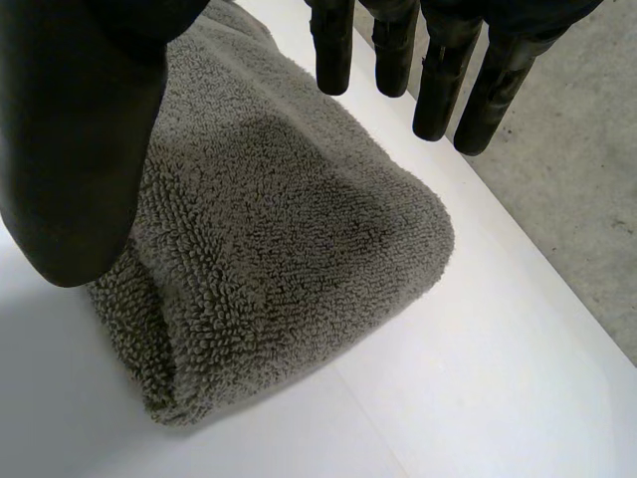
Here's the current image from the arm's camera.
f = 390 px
[INFO] the spot at pixel <275, 419> depth value: 161 mm.
[INFO] real distance the spot at pixel <267, 451> to the spot at pixel <275, 419>: 13 mm.
[INFO] the spot at pixel <510, 181> to the spot at pixel <484, 33> straight line: 232 mm.
[INFO] distance camera to the spot at pixel <376, 437>: 185 mm.
[INFO] less depth (the spot at pixel <625, 306> vs the spot at pixel <267, 451>): The spot at pixel <267, 451>.
[INFO] the spot at pixel <484, 33> z distance from camera: 596 mm.
[INFO] distance from the spot at pixel <344, 426> to the spot at pixel <625, 306>: 592 mm.
[INFO] farther one between the spot at pixel <510, 181> and the spot at pixel <344, 426>: The spot at pixel <510, 181>.
